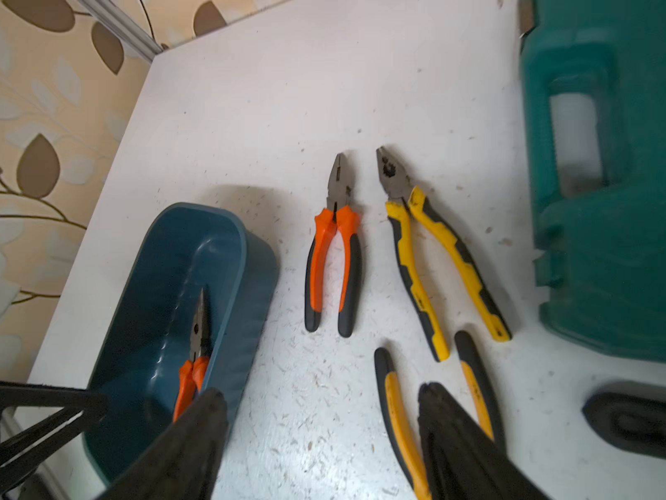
<question>Distance of the spot at <220, 258> from the lens (metres)?</question>
<answer>0.330 m</answer>
<question>How far away from the viewer does the spot at <487, 393> sit (metres)?</question>
<answer>0.186 m</answer>
<question>Which is farther from the spot the photo was taken from, the spot at <277, 439> or the spot at <606, 329>?</question>
<answer>the spot at <277, 439></answer>
<question>If I'm looking through this camera, how far away is the spot at <469, 100> (metres)?</question>
<answer>0.252 m</answer>
<question>What depth would a depth sensor at the camera report for the spot at <449, 136> (metres)?</question>
<answer>0.252 m</answer>
